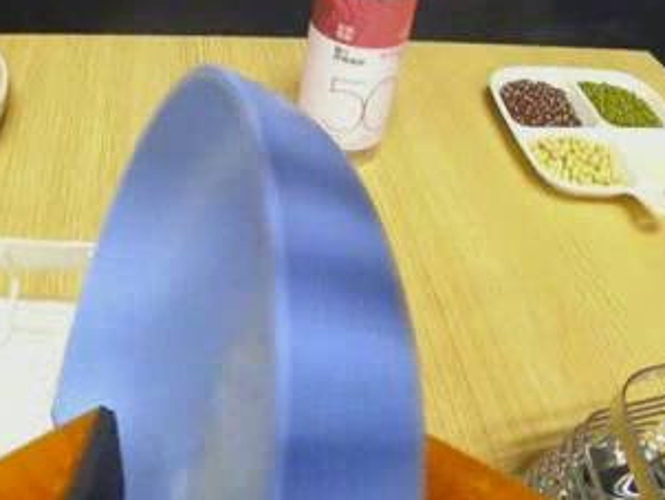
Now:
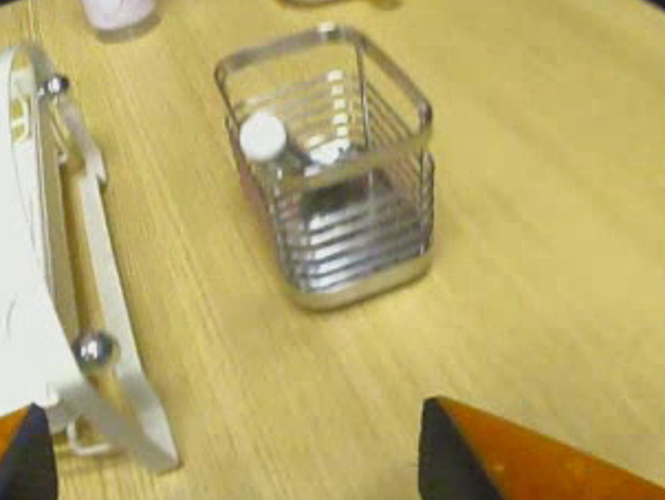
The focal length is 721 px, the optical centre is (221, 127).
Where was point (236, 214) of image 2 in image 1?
hidden
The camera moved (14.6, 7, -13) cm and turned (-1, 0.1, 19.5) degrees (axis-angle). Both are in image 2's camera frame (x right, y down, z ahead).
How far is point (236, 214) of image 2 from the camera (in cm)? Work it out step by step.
Match in image 1: hidden, so can't triangulate
Depth by eye ≈ 39.0 cm
